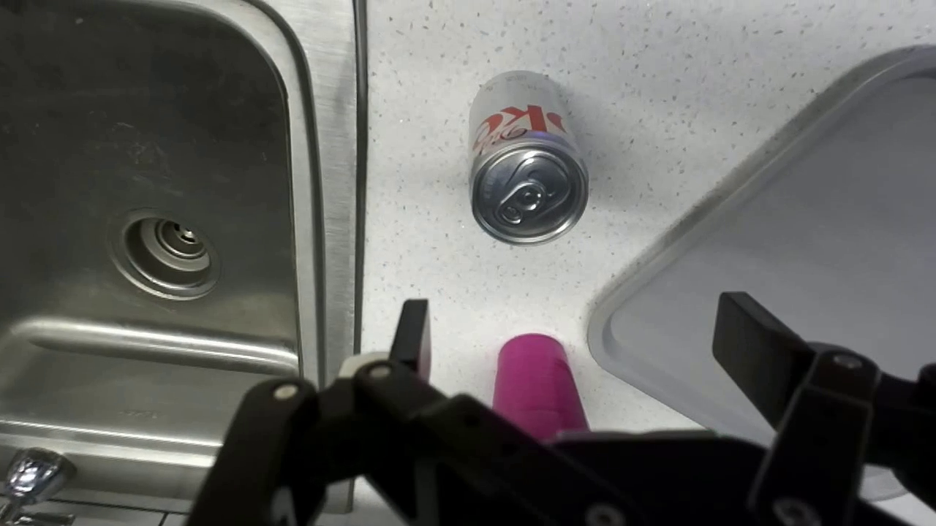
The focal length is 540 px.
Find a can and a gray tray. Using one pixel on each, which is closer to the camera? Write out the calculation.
Can: pixel (528, 165), depth: about 22.9 cm
Gray tray: pixel (814, 234), depth: about 37.7 cm
Compare the depths: 22.9 < 37.7
Closer: can
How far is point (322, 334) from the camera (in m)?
0.439
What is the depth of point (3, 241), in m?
0.570
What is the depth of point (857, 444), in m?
0.087
